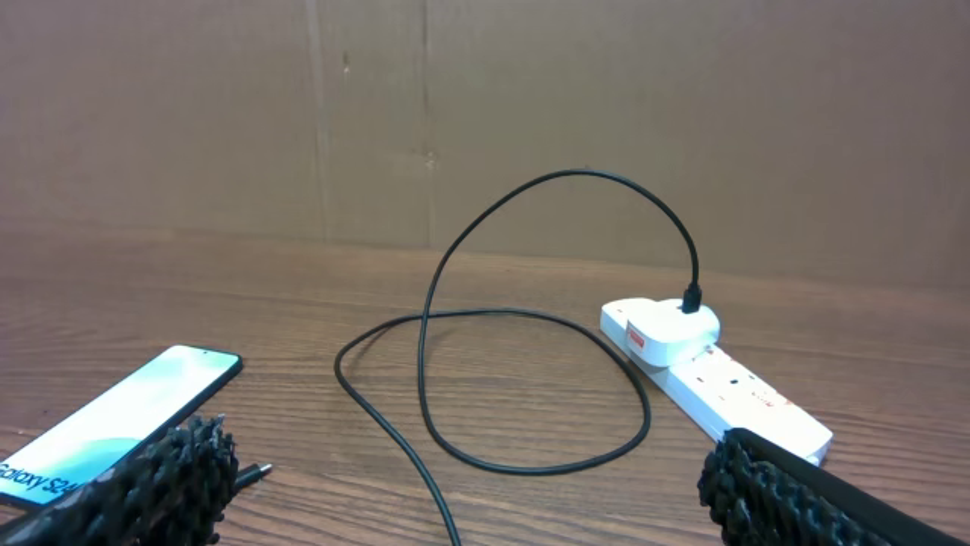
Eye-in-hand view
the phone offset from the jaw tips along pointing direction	224 mm.
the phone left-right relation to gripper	Left.
